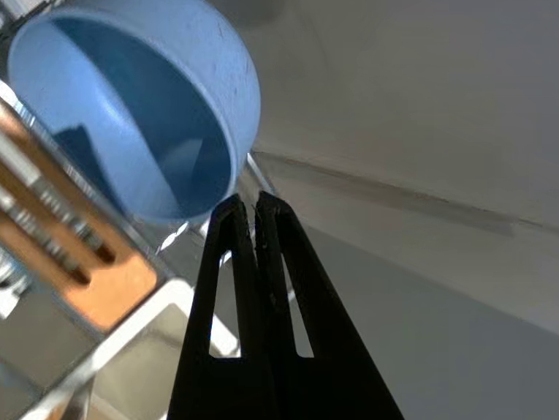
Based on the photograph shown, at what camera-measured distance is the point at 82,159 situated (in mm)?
234

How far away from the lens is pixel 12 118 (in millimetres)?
195

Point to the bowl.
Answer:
[134,97]

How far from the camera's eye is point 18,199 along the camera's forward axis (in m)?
0.20

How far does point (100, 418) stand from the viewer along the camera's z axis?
28.5 cm

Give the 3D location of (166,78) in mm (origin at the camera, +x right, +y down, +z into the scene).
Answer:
(-60, -69, 245)

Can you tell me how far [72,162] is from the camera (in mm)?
216

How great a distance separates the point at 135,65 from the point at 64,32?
3.8 centimetres

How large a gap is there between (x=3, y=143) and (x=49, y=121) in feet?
0.10

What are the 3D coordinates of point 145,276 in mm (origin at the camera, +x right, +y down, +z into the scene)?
(-73, 36, 248)

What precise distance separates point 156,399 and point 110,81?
0.20 m

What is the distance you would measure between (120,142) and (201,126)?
4.9 centimetres

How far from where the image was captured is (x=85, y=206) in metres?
0.22

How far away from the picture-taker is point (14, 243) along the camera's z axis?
8.20 inches

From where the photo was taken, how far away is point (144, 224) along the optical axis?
25.0 cm
